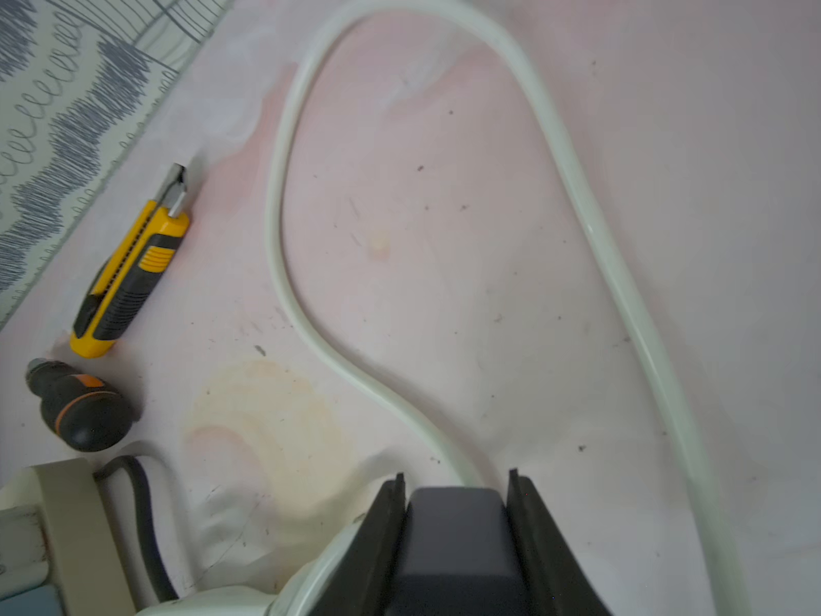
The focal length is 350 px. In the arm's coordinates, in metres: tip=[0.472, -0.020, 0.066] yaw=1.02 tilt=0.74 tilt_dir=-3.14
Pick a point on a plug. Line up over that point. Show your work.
Plug: at (456, 533)
Going straight down, the gripper lands at: (453, 498)
Error right in the image ~ 0.007 m
Error up in the image ~ -0.002 m
Image right, in the arm's axes = (cos(yaw), sin(yaw)) = (cos(1.02), sin(1.02)) = (0.523, 0.852)
Image up, in the arm's axes = (-sin(yaw), cos(yaw)) = (-0.852, 0.523)
Move = error right * image right + error up * image up = 0.007 * (0.523, 0.852) + (-0.002) * (-0.852, 0.523) = (0.005, 0.005) m
Goal = tip + move = (0.472, -0.020) + (0.005, 0.005) = (0.477, -0.015) m
Distance to move = sqrt(0.005**2 + 0.005**2) = 0.007 m
Lined up already (within 0.02 m)? 0.007 < 0.02, so yes
